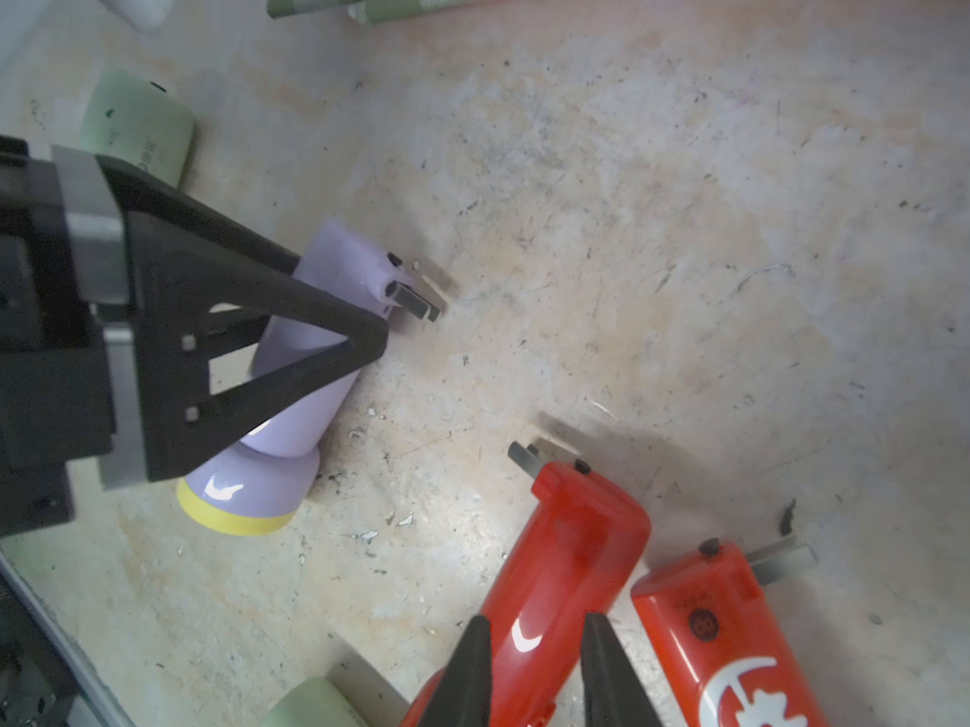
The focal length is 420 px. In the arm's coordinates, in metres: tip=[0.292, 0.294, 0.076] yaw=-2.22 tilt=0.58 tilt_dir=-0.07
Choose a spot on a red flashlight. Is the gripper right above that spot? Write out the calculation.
Red flashlight: at (577, 537)
Spot straight below the gripper: (577, 571)
Error right in the image ≈ 0.000 m
Error up in the image ≈ 0.009 m
Image right, in the arm's axes = (cos(yaw), sin(yaw)) = (cos(-2.22), sin(-2.22)) = (-0.605, -0.797)
Image up, in the arm's axes = (-sin(yaw), cos(yaw)) = (0.797, -0.605)
Move = error right · image right + error up · image up = 0.000 · (-0.605, -0.797) + 0.009 · (0.797, -0.605) = (0.007, -0.005) m
Target = tip + move = (0.292, 0.294) + (0.007, -0.005) = (0.299, 0.289) m
Distance to move = √(0.007² + (-0.005)²) = 0.009 m
Lined up (within 0.02 m)? 0.009 < 0.02, so yes
